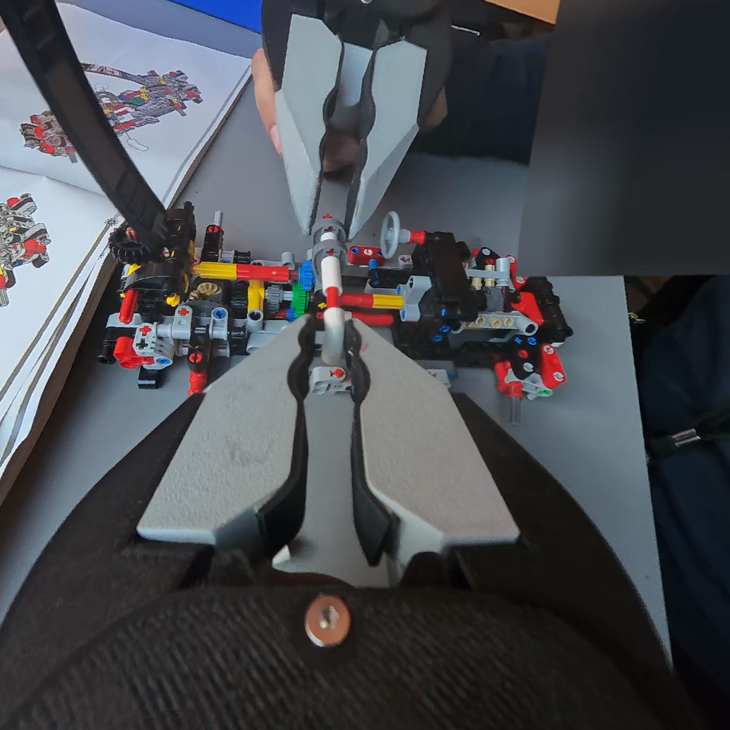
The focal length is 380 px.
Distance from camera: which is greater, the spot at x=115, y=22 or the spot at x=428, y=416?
The spot at x=115, y=22.
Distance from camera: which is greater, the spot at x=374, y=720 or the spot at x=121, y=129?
The spot at x=121, y=129.
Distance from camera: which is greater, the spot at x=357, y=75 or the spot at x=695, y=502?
The spot at x=695, y=502.
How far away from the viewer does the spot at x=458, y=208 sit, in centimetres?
30.2 cm.
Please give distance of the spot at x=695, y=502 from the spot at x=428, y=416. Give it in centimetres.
26.8 cm.
